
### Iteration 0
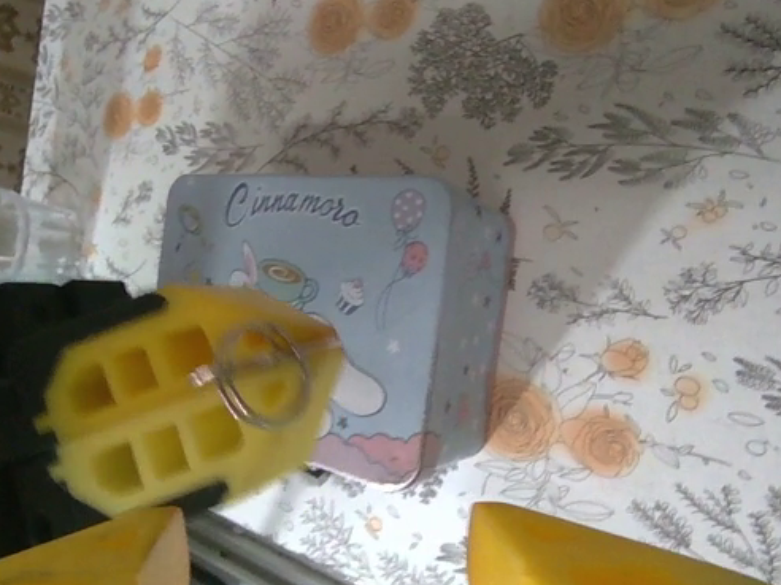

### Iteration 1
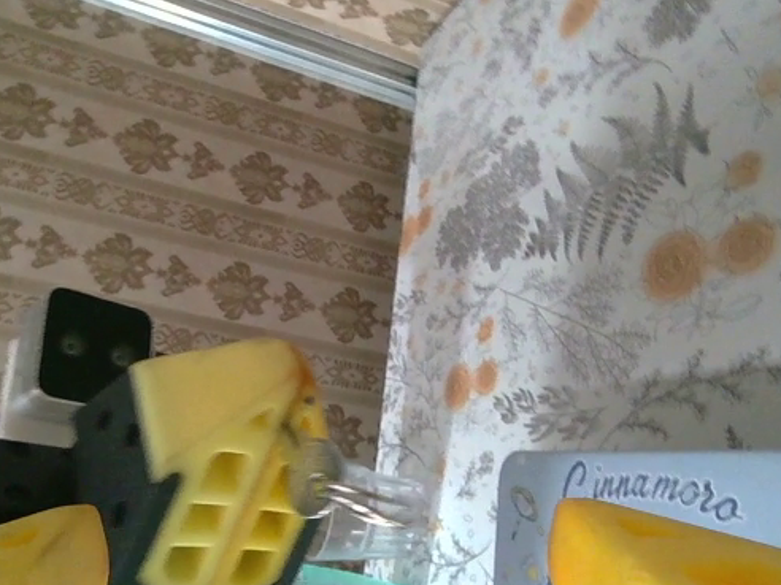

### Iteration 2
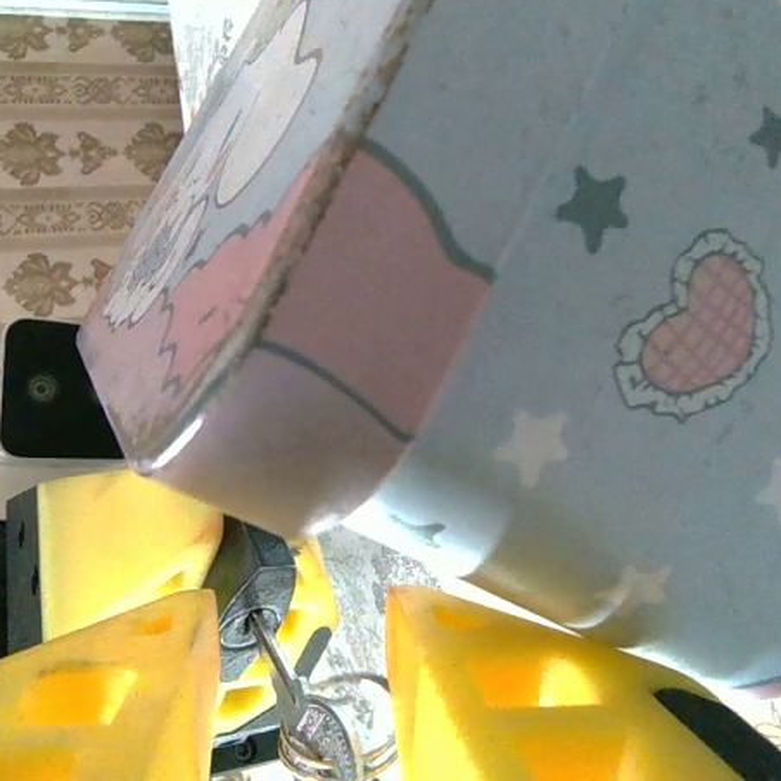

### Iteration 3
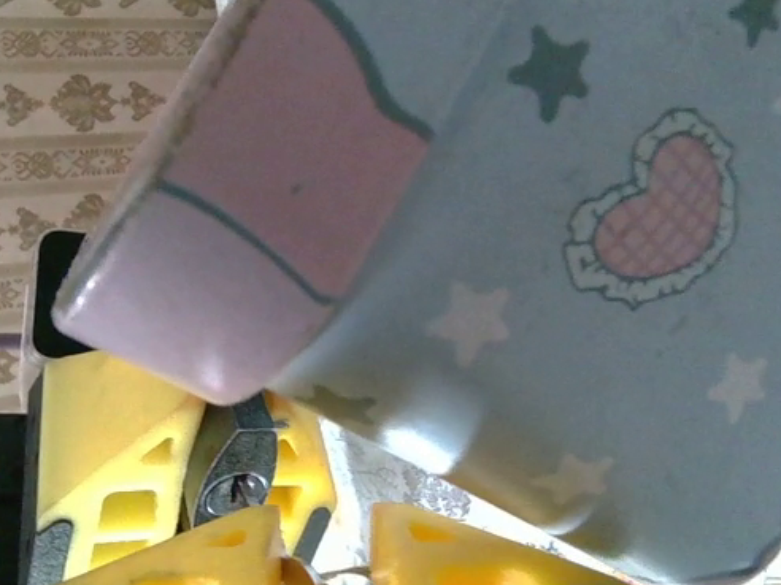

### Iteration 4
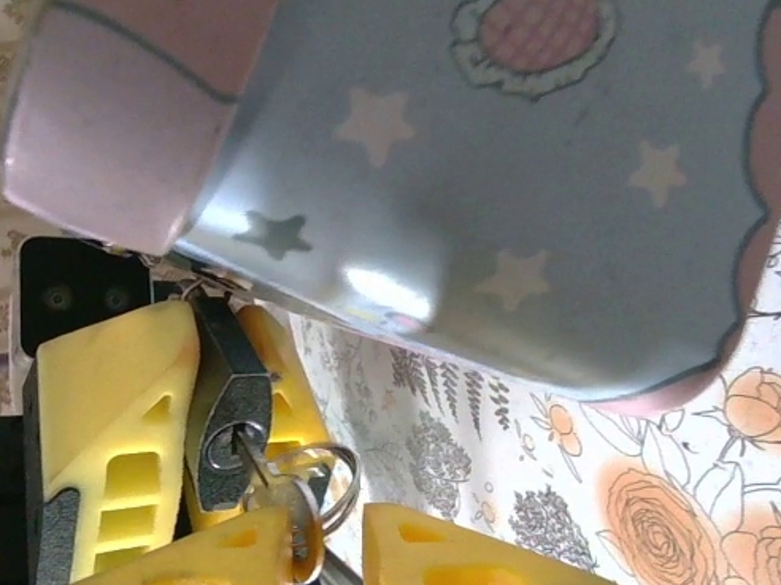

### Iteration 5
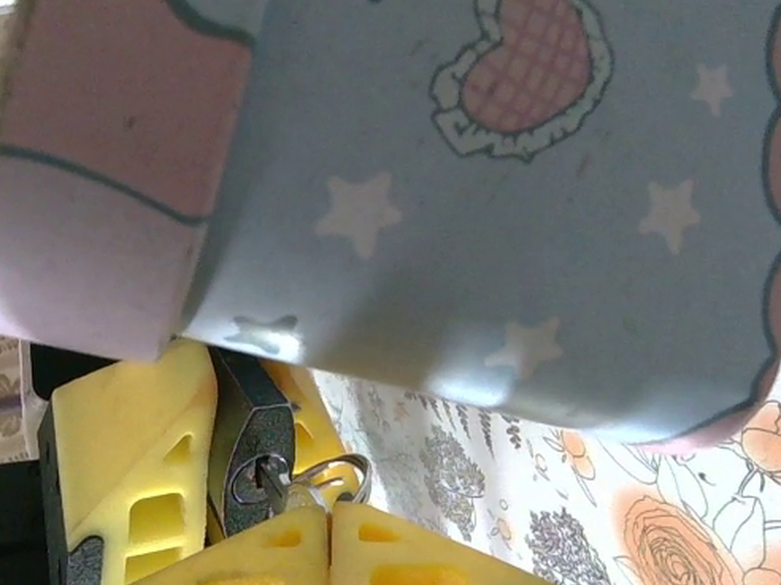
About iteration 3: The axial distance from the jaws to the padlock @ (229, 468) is 1.5 centimeters.
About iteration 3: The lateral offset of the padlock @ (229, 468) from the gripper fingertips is 1.7 centimeters to the left.
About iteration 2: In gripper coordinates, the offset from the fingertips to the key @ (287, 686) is 0.3 centimeters to the left, 4.3 centimeters down and 2.5 centimeters forward.
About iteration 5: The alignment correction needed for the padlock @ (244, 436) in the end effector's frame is 1.4 centimeters to the left and 0.6 centimeters up.
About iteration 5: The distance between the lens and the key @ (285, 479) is 11.5 centimeters.
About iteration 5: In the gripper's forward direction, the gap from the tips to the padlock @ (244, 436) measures 1.7 centimeters.
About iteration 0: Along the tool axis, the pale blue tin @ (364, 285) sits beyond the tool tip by 17.1 centimeters.
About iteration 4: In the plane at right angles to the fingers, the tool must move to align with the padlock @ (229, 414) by 1.7 centimeters to the left and 0.6 centimeters up.
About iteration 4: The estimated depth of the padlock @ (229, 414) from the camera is 11.1 centimeters.
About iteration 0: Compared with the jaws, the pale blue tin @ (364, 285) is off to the right.
